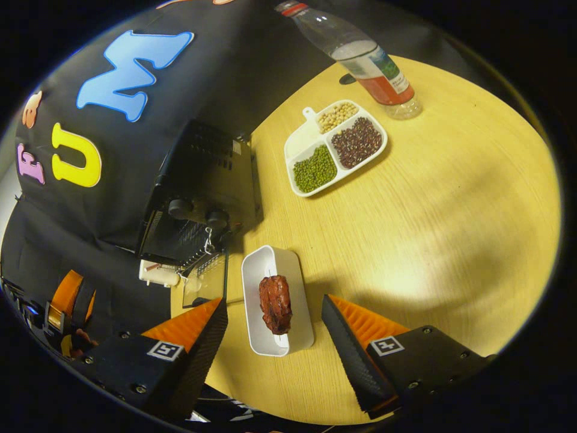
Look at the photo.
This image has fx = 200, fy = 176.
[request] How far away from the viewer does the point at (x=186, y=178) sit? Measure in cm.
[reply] That's 23.8 cm.
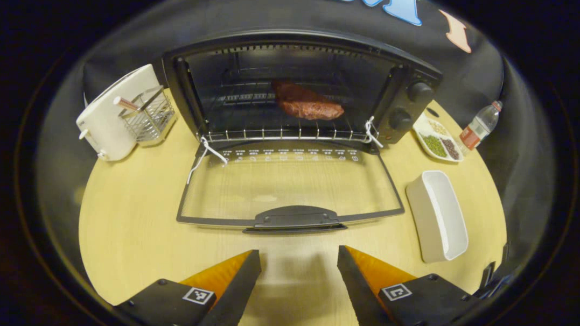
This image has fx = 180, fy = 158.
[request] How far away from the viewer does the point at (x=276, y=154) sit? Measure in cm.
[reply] That's 26.5 cm.
